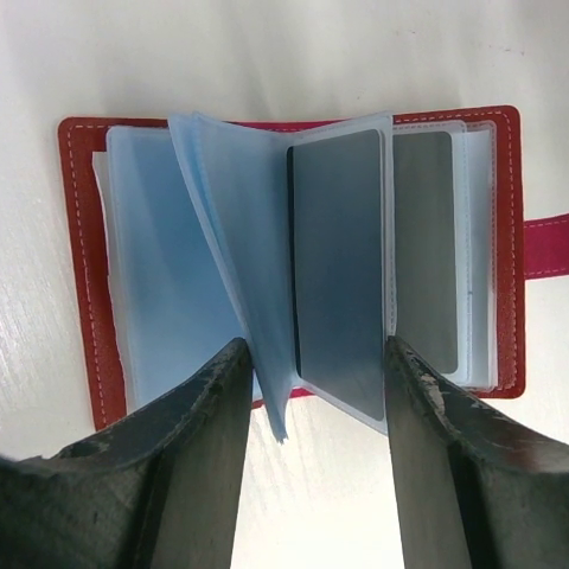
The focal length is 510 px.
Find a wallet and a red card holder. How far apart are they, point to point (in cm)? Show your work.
Wallet: at (313, 237), depth ≈ 16.9 cm
Red card holder: at (530, 254), depth ≈ 17.4 cm
Offset across the image ≈ 7.4 cm
Depth offset = 17.4 − 16.9 = 0.5 cm
Distance = √(offset across the image² + depth offset²) = √(7.4² + 0.5²) = 7.4 cm
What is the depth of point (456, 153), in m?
0.150
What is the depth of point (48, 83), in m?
0.154
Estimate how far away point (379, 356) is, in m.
0.145
